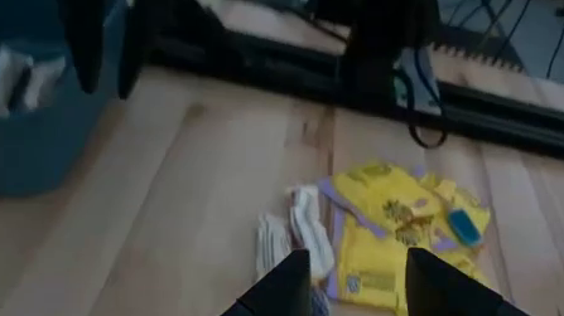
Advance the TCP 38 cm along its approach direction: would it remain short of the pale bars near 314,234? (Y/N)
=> N
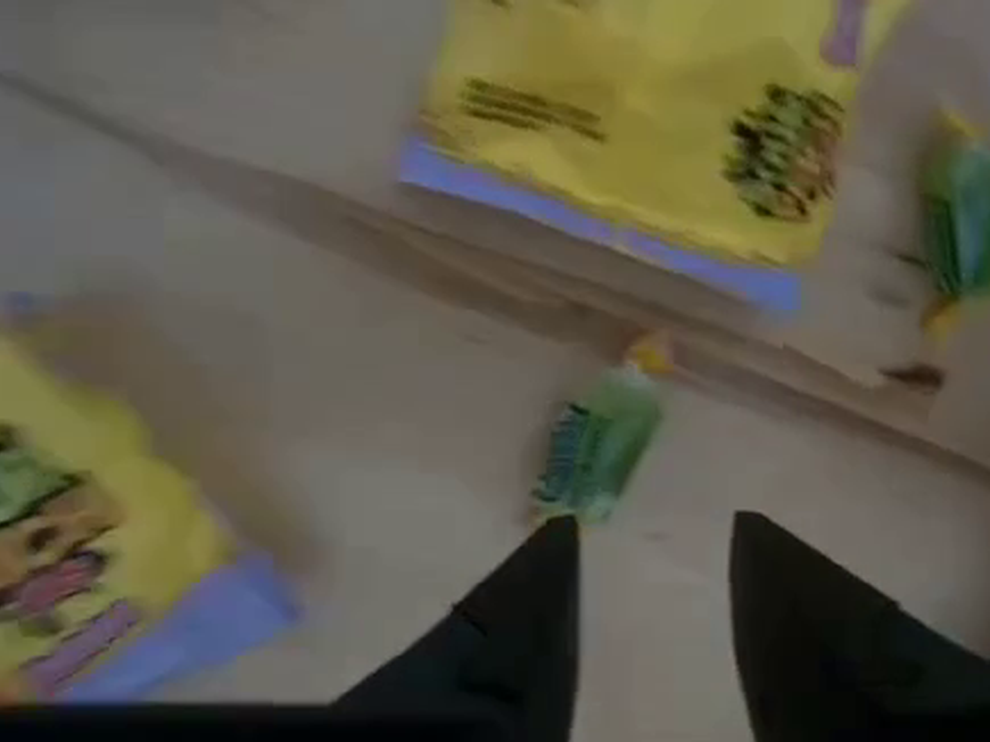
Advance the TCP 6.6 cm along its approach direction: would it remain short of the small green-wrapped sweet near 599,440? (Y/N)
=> N
